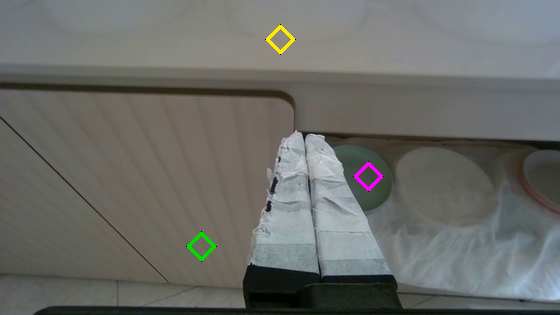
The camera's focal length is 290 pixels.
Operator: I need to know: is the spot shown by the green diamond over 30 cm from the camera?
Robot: Yes
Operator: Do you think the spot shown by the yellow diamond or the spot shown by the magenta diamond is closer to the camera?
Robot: The spot shown by the yellow diamond
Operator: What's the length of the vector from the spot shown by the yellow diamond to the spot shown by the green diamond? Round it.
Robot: Around 52 cm
